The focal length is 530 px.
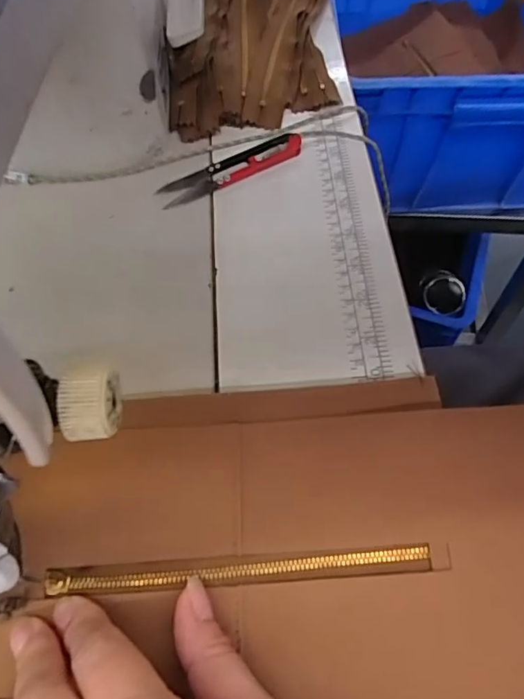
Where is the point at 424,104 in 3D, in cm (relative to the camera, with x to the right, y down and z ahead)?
(16.7, -25.2, 52.4)

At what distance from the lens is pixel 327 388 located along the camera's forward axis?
27.8 centimetres

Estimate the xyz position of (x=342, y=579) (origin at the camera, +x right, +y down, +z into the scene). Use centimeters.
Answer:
(3.5, 9.9, 23.1)

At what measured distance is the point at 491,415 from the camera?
258mm

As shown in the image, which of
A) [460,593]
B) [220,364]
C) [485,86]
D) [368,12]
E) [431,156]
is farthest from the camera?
[368,12]

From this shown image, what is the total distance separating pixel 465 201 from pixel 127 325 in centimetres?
52.2

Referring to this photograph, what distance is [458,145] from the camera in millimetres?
571

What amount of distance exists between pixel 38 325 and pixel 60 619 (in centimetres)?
15.6

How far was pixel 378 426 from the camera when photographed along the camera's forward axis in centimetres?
26.0

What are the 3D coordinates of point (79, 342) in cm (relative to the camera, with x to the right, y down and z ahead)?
(-10.4, -0.4, 30.6)

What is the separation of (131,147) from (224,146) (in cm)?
6.5

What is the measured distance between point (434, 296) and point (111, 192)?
0.558 m

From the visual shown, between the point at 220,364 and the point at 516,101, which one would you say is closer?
the point at 220,364

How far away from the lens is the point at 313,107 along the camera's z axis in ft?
1.263

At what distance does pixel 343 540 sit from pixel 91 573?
11.1 cm

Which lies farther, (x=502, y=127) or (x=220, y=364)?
(x=502, y=127)

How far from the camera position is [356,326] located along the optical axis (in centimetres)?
29.8

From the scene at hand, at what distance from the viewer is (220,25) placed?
419 mm

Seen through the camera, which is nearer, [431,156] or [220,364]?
[220,364]

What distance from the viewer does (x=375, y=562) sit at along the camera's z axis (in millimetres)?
235

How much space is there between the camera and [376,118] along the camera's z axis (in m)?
0.540

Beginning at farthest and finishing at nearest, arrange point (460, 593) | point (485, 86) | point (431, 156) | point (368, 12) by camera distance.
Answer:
1. point (368, 12)
2. point (431, 156)
3. point (485, 86)
4. point (460, 593)

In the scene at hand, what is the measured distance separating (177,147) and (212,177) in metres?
0.041
